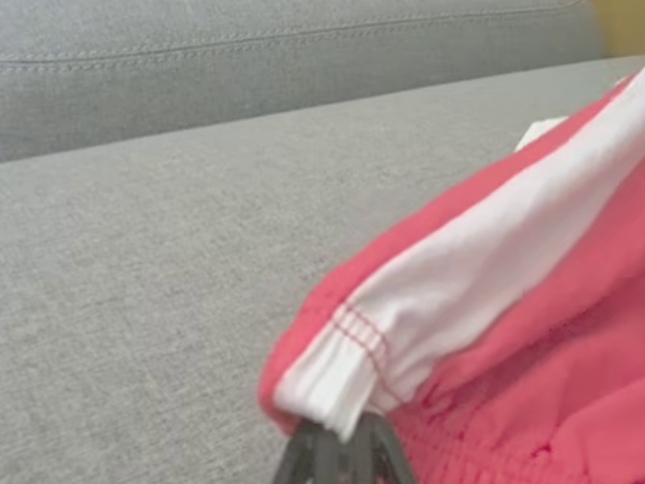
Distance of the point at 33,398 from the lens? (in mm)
roughly 165 millimeters
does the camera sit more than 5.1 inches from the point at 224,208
yes
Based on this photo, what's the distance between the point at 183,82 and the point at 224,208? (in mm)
roughly 251 millimeters
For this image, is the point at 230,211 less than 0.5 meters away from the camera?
yes
